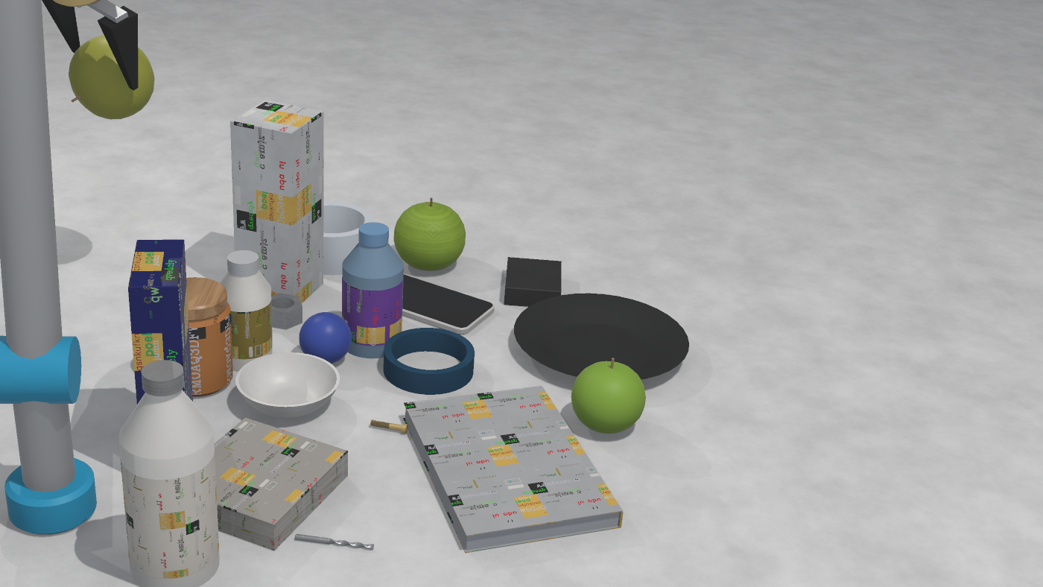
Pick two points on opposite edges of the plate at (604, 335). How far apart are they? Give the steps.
Physical span ≈ 18.4 cm
Opposite edges: (514, 331), (688, 339)
Span in the image = √((688 - 514)² + (339 - 331)²) = 174 px
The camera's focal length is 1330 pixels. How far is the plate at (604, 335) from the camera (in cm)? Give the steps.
Depth = focal length × physical span / span in the image = 1330 × 18.4 / 174 = 140.6 cm
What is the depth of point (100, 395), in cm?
127.1
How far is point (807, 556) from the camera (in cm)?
113.3
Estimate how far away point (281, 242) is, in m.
1.406
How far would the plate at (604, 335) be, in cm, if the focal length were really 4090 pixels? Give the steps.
Depth = focal length × physical span / span in the image = 4090 × 18.4 / 174 = 432.5 cm
